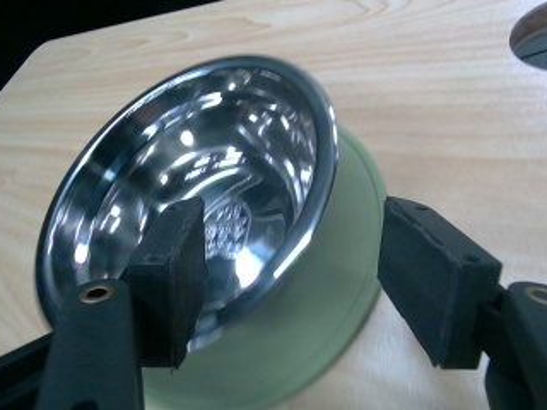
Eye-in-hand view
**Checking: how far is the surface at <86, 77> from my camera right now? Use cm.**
35.5 cm

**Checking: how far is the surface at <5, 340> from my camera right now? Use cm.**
21.2 cm

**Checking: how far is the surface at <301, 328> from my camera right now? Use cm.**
14.2 cm

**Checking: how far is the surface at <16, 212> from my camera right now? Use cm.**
28.1 cm

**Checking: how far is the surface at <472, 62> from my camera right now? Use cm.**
17.7 cm

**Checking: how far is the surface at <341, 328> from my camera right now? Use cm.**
13.7 cm

